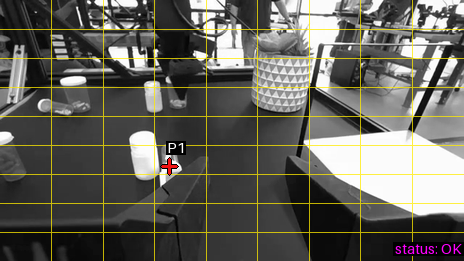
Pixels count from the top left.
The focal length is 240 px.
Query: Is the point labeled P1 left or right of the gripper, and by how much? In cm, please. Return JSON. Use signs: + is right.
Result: {"right_cm": -8.6}
